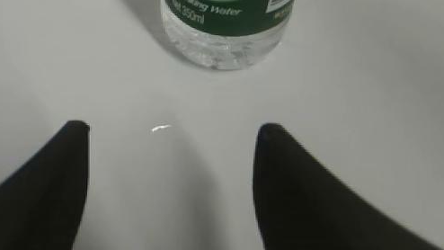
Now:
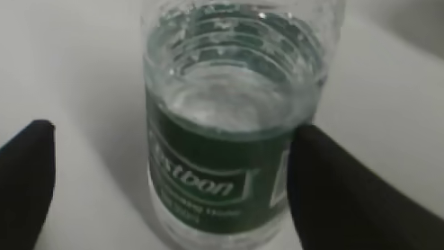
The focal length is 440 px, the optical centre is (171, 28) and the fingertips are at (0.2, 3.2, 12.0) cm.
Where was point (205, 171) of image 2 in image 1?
out of view
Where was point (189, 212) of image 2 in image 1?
[195, 12]
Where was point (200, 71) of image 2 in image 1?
out of view
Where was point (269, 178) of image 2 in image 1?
out of view
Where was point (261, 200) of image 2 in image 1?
out of view
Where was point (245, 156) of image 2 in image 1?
out of view
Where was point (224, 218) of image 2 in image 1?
[226, 17]
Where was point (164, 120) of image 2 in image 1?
out of view
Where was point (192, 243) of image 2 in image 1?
[195, 50]
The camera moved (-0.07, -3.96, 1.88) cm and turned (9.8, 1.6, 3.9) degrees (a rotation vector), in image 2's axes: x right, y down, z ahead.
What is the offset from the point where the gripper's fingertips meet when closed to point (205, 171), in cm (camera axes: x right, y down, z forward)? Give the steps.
Same point in image 1: out of view, so can't triangulate
Depth by eye ≈ 13.2 cm
Right of the camera = (x − centre x) × depth ÷ focal length = (205 − 171) × 13.2 ÷ 440 = 1.0 cm
Down from the camera = (y − centre y) × depth ÷ focal length = (171 − 28) × 13.2 ÷ 440 = 4.3 cm
Offset = (right, down, depth) − fingertips = (1.0, 4.3, 13.2) − (0.2, 3.2, 12.0) = (0.8, 1.1, 1.2) cm
If I closed now, would that point be between the fingertips? maybe
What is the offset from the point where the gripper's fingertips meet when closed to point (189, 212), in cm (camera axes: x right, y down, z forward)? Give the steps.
Same point in image 1: (195, 12)
Lens distortion: small
With the camera's turn undone = (195, 12) rotated by (-9.8, -1.6, -3.9) degrees = (184, 86)
Shift in y = 86 − 212 = -126 px
Pixels from centre = 86 − 28 = 58 px
Depth = (focal length × move down − pixels from centre × move ahead) ÷ shift = (440 × (-3.96) − 58 × 1.88) ÷ (-126) = (-1742.4 − 109.04) ÷ (-126) = -1851.44 ÷ (-126) = 14.7 cm
Right of the camera = (x − centre x) × depth ÷ focal length = (189 − 171) × 14.7 ÷ 440 = 0.6 cm
Down from the camera = (y − centre y) × depth ÷ focal length = (212 − 28) × 14.7 ÷ 440 = 6.1 cm
Offset = (right, down, depth) − fingertips = (0.6, 6.1, 14.7) − (0.2, 3.2, 12.0) = (0.4, 2.9, 2.7) cm
If I closed now, would that point be between the fingertips? no
